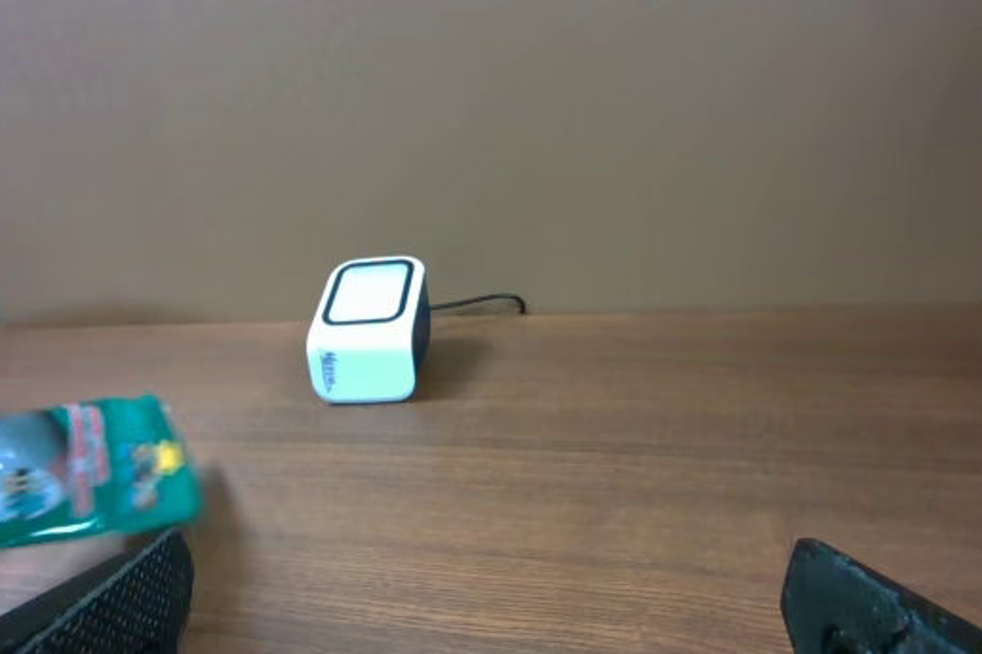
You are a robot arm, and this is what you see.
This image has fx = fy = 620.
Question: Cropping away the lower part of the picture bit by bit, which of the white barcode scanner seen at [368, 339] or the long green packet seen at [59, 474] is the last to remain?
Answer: the white barcode scanner

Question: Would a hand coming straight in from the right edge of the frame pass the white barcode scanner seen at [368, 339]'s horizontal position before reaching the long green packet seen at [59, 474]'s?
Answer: yes

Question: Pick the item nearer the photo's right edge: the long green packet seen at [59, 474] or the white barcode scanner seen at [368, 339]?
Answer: the white barcode scanner

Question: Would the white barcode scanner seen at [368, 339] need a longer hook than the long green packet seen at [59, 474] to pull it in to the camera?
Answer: yes

